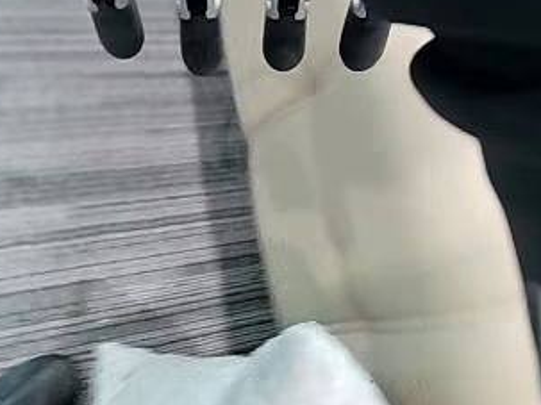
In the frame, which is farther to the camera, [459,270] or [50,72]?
[50,72]

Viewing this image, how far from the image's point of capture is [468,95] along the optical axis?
2.61 inches

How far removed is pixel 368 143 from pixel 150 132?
0.326m

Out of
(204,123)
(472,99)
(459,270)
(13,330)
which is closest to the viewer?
(472,99)

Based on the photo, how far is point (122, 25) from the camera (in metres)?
0.166

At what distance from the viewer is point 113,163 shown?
63.3 cm

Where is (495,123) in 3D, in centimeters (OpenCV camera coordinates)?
(2.6, -0.9, 6.4)

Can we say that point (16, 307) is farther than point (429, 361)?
Yes

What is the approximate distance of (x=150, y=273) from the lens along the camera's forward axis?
607 millimetres

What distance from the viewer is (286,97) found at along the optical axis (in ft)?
1.689

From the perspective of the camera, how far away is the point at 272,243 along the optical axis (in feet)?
1.772

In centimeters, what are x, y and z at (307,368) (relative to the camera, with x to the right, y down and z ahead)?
(1.5, 6.7, 23.5)

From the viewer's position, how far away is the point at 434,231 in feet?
1.189

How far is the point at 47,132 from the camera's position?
62.3 cm

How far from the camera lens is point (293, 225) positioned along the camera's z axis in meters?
0.502

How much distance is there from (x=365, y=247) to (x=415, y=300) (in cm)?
6.1

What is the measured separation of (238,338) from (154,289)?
4.05 inches

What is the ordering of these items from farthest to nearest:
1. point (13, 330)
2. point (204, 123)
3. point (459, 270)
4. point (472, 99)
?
point (204, 123) > point (13, 330) > point (459, 270) > point (472, 99)

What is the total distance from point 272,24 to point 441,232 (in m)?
0.223

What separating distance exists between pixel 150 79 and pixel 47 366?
1.117 ft

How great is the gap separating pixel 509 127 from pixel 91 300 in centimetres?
57.2

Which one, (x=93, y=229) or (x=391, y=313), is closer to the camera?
(x=391, y=313)

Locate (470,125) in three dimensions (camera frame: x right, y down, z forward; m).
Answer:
(0.025, -0.010, 0.068)
